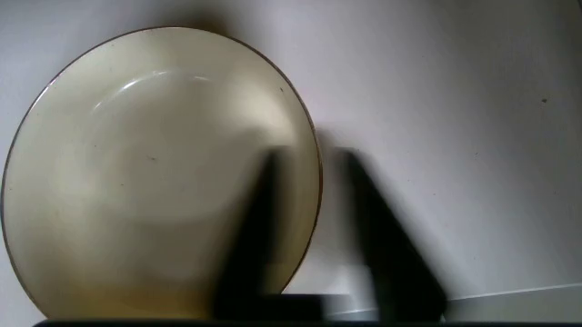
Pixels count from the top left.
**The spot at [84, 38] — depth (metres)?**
0.221 m

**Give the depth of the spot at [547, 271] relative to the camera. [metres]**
0.162 m

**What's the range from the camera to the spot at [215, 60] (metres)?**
0.154 m

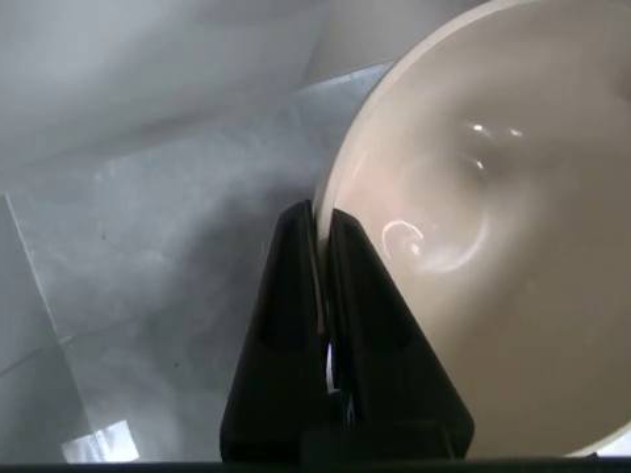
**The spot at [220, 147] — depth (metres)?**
0.672 m

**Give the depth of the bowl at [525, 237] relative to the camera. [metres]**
0.182 m

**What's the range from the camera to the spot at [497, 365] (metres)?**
0.169 m

